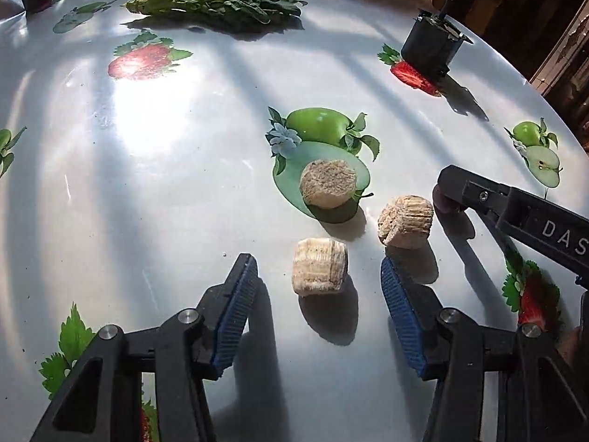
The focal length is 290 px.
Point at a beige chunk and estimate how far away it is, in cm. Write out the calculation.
Pixel: (319, 265)
Opposite edges: (319, 238), (319, 295)
Size in the image = 295 - 238 = 57 px
Physical size ≈ 2.3 cm
Depth = focal length * physical size / size in the image = 290 * 2.3 / 57 = 11.7 cm
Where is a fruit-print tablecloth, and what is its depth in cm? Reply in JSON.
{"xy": [88, 159], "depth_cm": 12.6}
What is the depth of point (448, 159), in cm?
20.6
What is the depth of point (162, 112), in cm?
16.1
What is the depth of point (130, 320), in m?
0.09
